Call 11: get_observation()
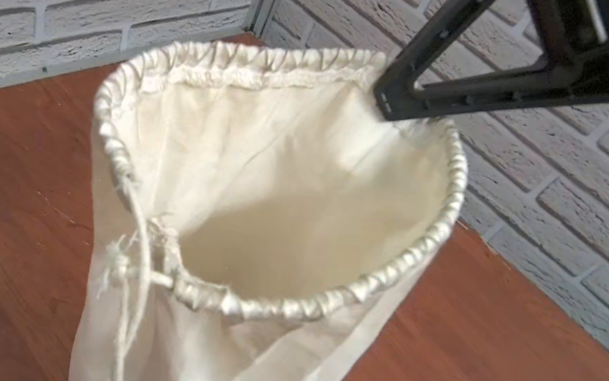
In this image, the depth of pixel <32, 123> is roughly 51.5 cm.
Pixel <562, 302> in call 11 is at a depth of 77.8 cm.
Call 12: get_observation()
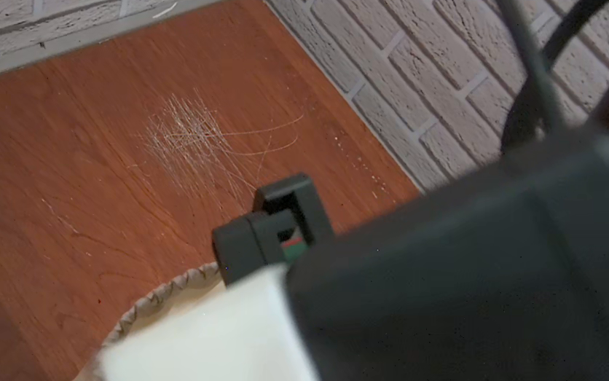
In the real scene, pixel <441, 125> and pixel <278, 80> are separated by 25.2 cm, point to point.
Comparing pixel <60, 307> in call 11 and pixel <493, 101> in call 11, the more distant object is pixel <60, 307> in call 11.
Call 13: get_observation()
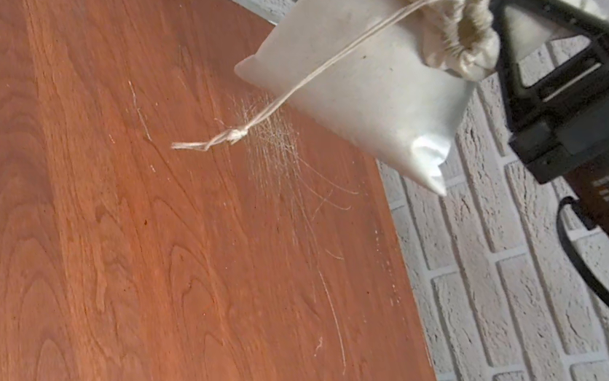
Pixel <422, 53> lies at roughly 32.9 cm from the camera.
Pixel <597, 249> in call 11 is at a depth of 73.8 cm.
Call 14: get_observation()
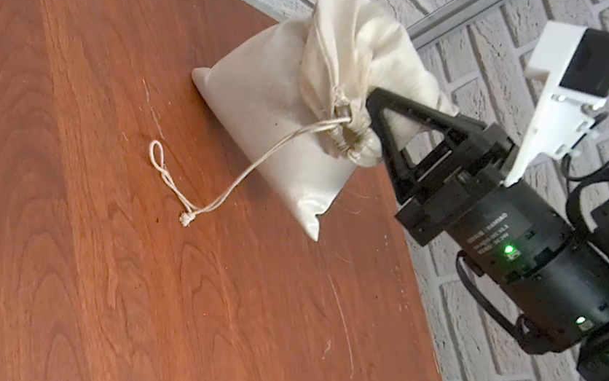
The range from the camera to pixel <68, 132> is 33.3 cm.
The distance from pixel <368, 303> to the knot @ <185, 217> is 31.2 cm.
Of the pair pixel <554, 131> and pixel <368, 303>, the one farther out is pixel <368, 303>.
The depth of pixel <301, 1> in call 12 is 88.3 cm.
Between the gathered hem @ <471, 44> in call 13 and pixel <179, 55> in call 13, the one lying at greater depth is pixel <179, 55> in call 13.
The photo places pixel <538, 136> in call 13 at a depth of 31.7 cm.
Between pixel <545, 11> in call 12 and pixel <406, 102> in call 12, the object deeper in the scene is pixel <406, 102> in call 12.
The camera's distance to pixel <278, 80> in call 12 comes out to 76.7 cm.
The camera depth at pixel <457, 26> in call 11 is 21.1 cm.
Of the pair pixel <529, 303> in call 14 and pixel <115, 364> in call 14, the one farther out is pixel <529, 303> in call 14.
